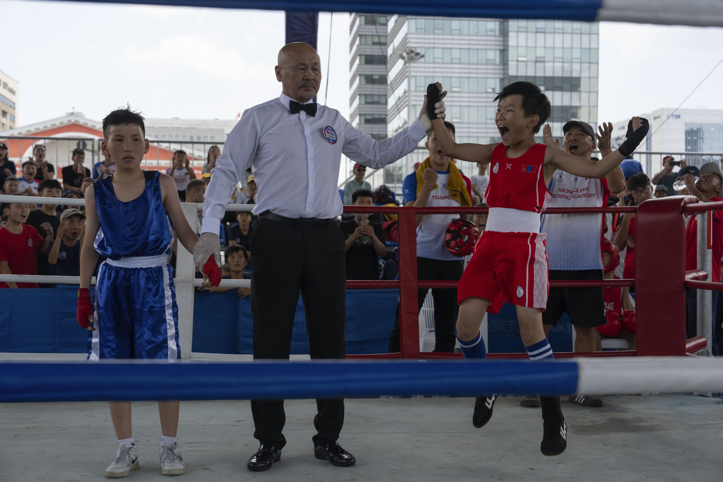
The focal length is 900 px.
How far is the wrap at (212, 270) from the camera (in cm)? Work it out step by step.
Edges: (206, 261), (218, 286)
Actual size ≈ 10.7 cm
Size in the image = √((218 − 206)² + (286 − 261)²) = 28 px
Depth = focal length × actual size / size in the image = 900 × 10.7 / 28 = 343.9 cm
